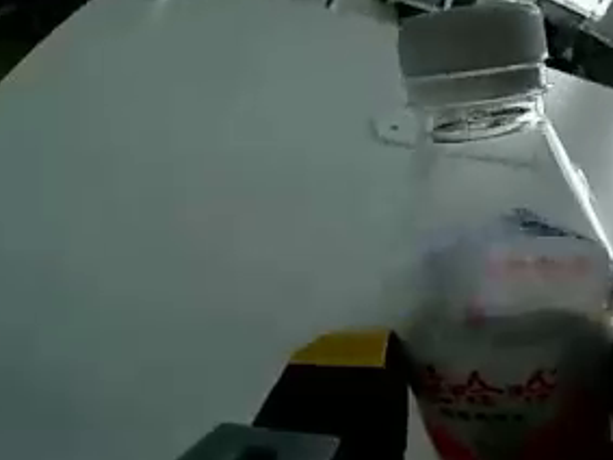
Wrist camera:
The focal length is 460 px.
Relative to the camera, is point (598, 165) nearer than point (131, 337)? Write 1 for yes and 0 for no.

0

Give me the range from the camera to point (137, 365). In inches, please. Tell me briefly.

9.5 in from the camera.

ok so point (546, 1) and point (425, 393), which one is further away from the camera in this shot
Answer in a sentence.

I'd go with point (546, 1).

